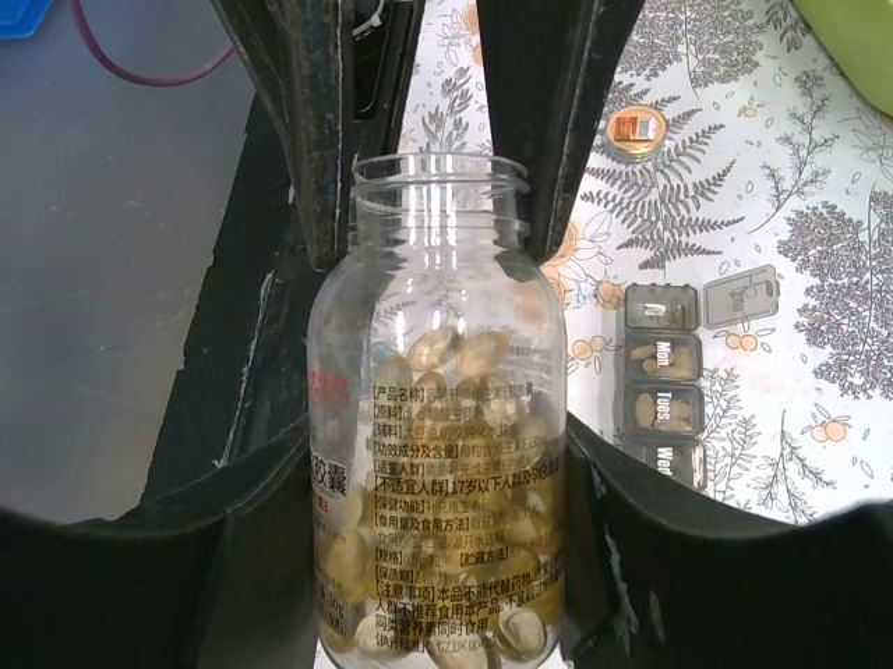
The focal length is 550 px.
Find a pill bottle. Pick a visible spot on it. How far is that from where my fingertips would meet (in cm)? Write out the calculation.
Where the fingertips would meet: pixel (441, 411), depth ≈ 14.9 cm
Pill bottle: pixel (438, 340), depth ≈ 9.1 cm
Ahead = object depth - fingertip depth = 9.1 - 14.9 = -5.8 cm
Right of the fingertips ≈ 0.0 cm
Down from the fingertips ≈ -1.9 cm
Total distance = √(ahead² + right² + down²) = √((-5.8)² + 0.0² + (-1.9)²) = 6.1 cm
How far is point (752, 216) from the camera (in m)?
0.33
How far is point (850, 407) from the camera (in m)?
0.28
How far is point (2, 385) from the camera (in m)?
0.41
